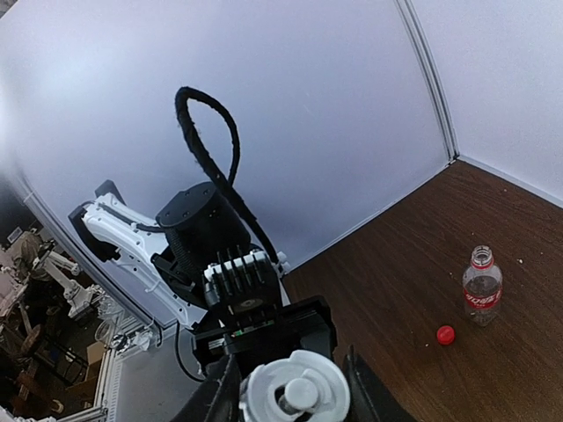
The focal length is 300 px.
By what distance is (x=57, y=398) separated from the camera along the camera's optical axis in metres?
1.805

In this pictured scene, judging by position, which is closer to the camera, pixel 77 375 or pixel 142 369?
pixel 142 369

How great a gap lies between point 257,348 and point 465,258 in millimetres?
492

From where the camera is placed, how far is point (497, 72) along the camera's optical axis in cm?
47.1

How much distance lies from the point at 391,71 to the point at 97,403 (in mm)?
1220

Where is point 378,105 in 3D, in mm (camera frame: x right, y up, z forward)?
(229, 257, 682)

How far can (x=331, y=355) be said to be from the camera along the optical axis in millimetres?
168

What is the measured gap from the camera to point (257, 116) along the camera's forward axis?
0.618 meters

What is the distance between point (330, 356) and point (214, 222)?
12.5 centimetres

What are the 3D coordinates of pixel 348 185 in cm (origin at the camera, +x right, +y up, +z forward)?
(15.9, 6.1, 74.5)

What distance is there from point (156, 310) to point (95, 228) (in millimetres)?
467

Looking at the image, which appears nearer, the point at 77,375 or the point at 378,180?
the point at 378,180

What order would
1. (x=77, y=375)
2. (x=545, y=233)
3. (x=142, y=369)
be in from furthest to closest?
(x=77, y=375), (x=142, y=369), (x=545, y=233)

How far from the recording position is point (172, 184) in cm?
62.3

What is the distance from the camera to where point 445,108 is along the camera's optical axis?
0.709 m

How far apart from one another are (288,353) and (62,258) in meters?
1.307

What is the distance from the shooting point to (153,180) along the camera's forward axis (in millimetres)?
607

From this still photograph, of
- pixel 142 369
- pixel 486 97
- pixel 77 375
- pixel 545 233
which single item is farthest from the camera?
pixel 77 375

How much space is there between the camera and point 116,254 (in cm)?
42.8

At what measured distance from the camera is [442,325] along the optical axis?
429 mm

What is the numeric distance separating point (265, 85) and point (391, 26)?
35.7 centimetres

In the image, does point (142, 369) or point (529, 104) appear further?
point (142, 369)

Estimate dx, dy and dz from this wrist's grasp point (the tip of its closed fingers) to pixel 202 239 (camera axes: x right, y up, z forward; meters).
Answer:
(-0.064, 0.032, 0.126)

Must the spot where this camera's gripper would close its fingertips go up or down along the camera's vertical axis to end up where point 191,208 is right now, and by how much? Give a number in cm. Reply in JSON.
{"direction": "up", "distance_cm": 5.5}

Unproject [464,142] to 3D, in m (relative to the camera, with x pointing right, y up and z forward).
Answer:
(0.497, 0.185, 0.718)

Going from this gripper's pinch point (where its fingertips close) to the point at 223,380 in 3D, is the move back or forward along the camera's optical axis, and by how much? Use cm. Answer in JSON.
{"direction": "back", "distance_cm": 1.7}

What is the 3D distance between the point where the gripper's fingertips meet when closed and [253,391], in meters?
0.016
